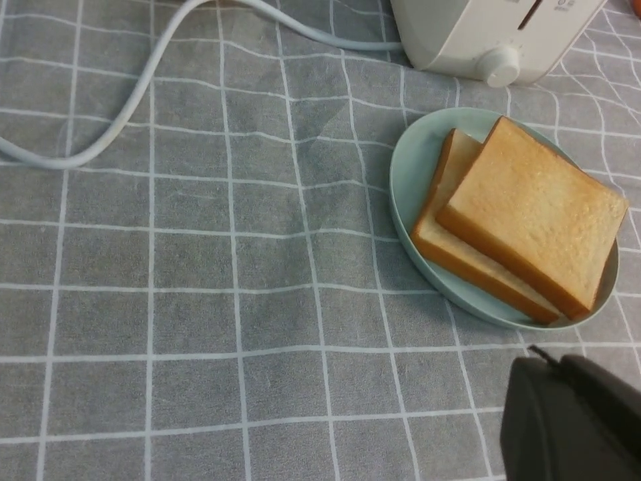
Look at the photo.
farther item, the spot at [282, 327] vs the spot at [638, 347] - the spot at [638, 347]
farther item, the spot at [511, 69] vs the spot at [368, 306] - the spot at [511, 69]
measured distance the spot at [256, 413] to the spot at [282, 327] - 0.05 m
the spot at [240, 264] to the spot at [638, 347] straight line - 0.29 m
